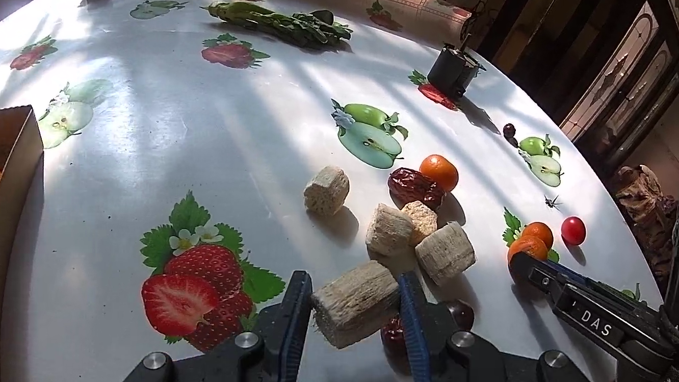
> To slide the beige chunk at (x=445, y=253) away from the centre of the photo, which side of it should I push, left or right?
left
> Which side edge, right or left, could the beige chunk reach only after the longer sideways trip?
left
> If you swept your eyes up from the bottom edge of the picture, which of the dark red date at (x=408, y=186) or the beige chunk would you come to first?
the beige chunk
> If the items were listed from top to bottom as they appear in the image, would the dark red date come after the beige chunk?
no
